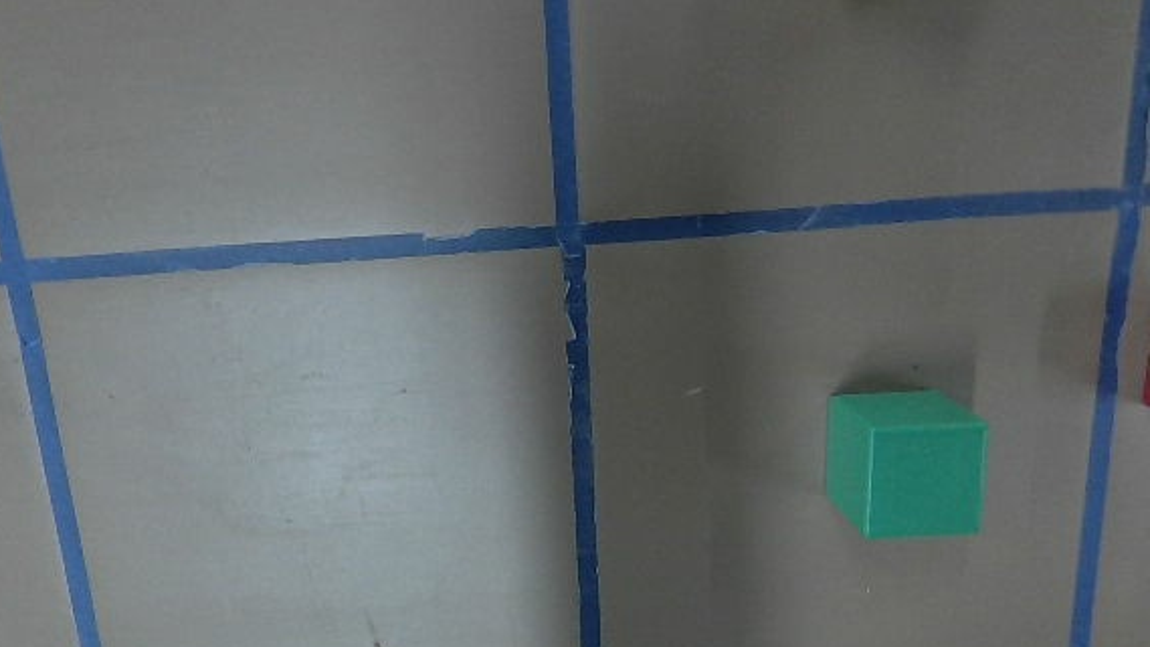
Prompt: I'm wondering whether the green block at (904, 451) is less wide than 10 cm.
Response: Yes.

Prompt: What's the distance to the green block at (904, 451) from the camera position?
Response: Approximately 14.9 in.

